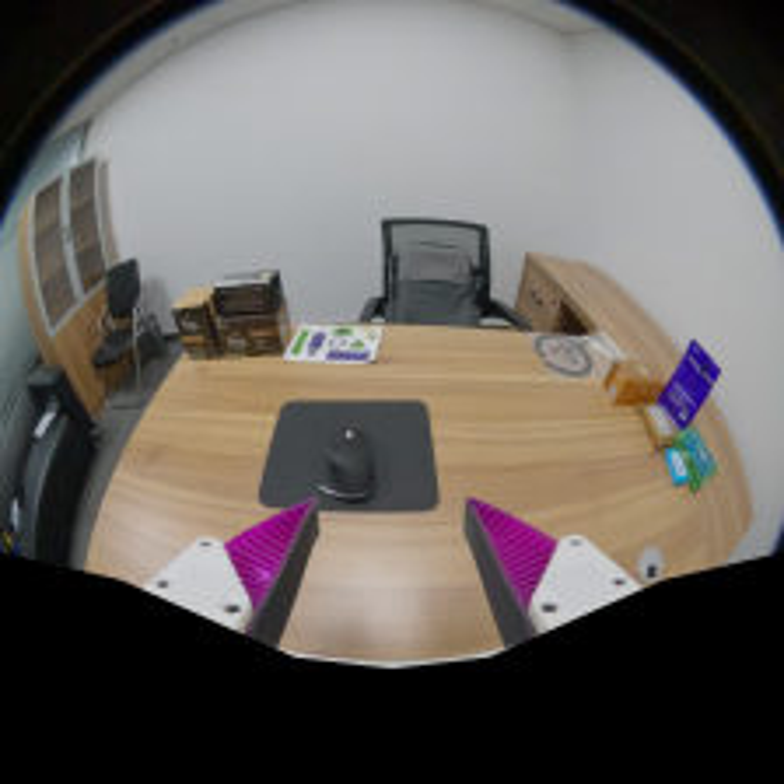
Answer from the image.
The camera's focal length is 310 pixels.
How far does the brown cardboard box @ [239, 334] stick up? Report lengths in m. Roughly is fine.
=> 0.09 meters
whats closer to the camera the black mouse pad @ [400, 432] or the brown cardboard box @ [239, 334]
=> the black mouse pad
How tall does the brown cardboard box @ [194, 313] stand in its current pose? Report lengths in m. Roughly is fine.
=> 0.15 meters
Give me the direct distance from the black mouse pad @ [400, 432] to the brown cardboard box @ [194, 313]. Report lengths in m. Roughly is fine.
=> 0.49 meters
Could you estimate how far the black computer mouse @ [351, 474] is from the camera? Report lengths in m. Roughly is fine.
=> 0.40 meters
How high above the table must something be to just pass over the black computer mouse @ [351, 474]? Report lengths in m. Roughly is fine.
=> 0.04 meters
